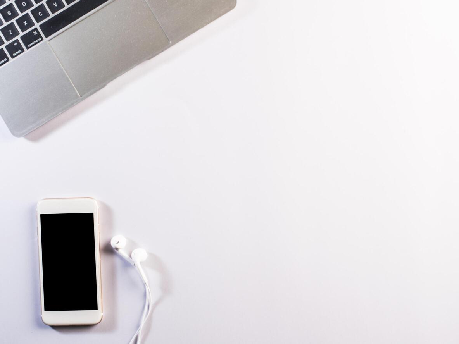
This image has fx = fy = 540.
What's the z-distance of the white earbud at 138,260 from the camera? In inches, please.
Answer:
About 23.4 in from the camera.
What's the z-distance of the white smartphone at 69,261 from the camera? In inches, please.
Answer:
About 23.5 in from the camera.
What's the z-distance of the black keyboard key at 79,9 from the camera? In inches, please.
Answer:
About 22.3 in from the camera.
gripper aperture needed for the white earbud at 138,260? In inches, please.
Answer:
I'd estimate 0.6 in.
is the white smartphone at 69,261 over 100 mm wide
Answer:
no
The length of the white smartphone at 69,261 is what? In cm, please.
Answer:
It comes to about 13.9 cm.
